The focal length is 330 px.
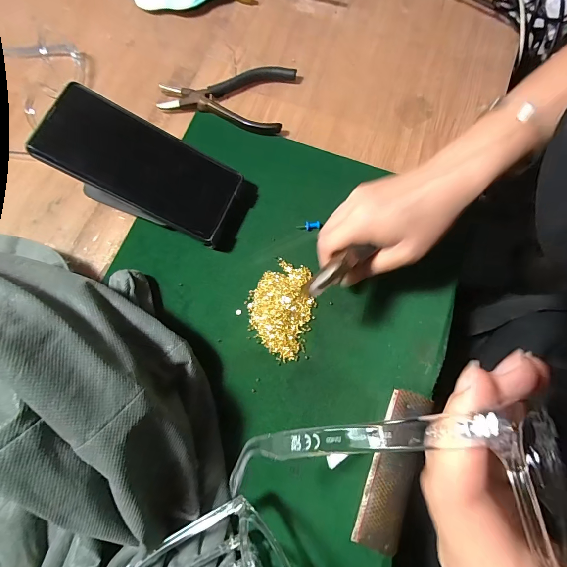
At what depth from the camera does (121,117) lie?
11.35 inches

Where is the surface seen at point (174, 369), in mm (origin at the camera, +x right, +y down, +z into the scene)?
(-85, 67, 255)

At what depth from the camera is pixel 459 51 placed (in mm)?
371

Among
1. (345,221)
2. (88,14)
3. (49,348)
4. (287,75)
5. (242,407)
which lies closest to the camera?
(49,348)

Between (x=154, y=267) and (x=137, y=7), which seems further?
(x=137, y=7)

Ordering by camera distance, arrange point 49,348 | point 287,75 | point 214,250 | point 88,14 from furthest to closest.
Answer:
point 88,14 > point 287,75 > point 214,250 > point 49,348

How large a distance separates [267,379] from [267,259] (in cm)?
11.0

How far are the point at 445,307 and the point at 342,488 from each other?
17.6 centimetres

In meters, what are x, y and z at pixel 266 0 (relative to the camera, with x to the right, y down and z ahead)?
(-0.021, -0.348, 0.403)

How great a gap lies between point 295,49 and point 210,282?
0.290m

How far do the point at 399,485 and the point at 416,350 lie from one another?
4.19 inches

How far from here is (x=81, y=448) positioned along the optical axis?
18.0cm

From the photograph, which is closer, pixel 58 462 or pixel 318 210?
pixel 58 462

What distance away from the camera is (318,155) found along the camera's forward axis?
340 millimetres

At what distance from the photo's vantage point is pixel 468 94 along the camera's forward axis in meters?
0.355

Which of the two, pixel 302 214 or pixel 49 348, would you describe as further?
pixel 302 214

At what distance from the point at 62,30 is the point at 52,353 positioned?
42.3cm

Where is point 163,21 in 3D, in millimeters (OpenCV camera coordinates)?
(-145, -315, 393)

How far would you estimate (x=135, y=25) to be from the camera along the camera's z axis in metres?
0.393

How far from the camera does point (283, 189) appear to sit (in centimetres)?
33.0

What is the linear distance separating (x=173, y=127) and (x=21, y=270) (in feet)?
0.690

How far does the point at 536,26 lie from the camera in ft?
1.235

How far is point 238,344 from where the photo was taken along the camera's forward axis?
293mm
